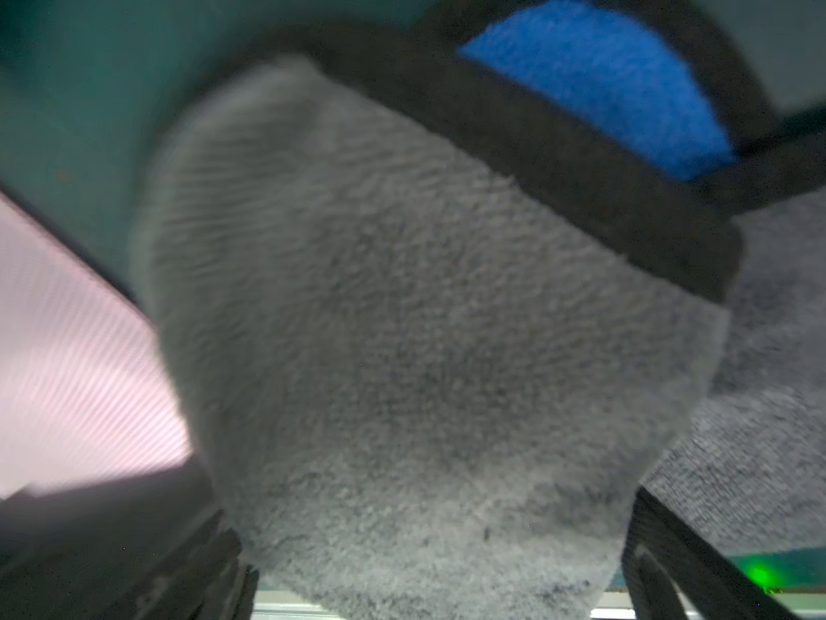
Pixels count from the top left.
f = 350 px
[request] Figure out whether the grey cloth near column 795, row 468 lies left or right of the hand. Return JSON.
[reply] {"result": "right"}
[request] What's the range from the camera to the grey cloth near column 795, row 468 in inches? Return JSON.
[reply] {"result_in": 4.6}
